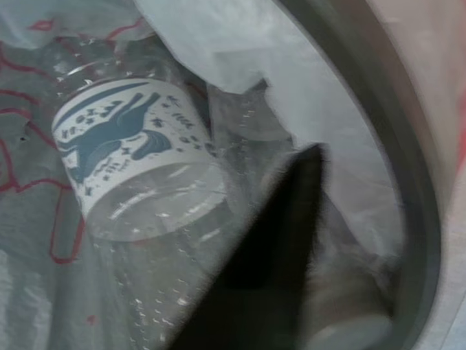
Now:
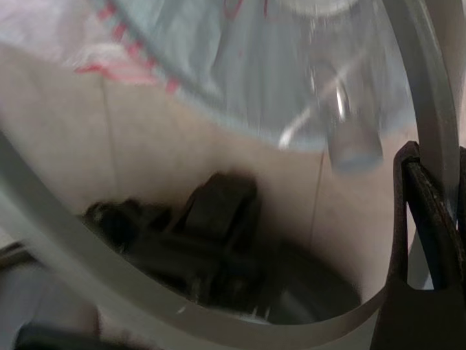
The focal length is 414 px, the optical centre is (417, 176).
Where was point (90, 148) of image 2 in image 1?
out of view
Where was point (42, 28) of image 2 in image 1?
out of view
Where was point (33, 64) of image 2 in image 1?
out of view
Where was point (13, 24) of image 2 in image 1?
out of view
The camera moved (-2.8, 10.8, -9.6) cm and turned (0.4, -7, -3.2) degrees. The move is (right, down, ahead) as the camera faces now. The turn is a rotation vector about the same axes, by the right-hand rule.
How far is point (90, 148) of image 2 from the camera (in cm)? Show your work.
Match in image 1: out of view, so can't triangulate
Estimated depth: about 60.4 cm
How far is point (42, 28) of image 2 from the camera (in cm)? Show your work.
Match in image 1: out of view, so can't triangulate
Estimated depth: about 40.8 cm
